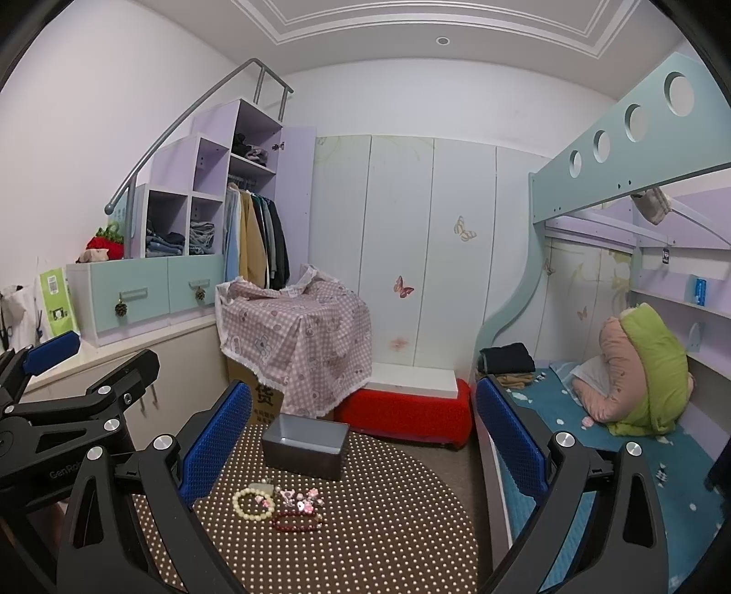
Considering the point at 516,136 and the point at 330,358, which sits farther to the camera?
the point at 516,136

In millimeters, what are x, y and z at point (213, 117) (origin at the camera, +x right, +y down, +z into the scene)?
(-853, -1085, 1212)

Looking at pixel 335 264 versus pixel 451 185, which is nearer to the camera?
pixel 451 185

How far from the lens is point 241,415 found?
100 millimetres

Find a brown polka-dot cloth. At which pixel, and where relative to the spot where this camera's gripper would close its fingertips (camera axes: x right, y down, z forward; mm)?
(402,539), offset (59, 297, 165)

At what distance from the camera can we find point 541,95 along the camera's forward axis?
125.7 centimetres

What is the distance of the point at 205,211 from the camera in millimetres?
1282

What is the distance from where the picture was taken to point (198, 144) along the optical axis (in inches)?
39.38

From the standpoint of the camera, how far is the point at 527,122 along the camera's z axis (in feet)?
4.385

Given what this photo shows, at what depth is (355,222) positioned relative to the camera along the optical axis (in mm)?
1720

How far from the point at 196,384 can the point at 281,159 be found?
58.14 inches

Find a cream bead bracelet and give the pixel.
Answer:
(252, 504)

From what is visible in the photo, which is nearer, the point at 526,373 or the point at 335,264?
the point at 526,373

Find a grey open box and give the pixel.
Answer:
(305,446)

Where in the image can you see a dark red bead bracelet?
[297, 522]

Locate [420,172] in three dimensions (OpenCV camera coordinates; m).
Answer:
(0.371, -0.806, 1.576)

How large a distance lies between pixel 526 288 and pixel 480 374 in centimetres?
59.7

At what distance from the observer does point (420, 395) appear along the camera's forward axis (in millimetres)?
1464

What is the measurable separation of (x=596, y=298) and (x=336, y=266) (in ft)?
5.796

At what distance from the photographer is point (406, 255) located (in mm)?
1681

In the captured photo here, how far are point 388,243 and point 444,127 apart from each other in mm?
867
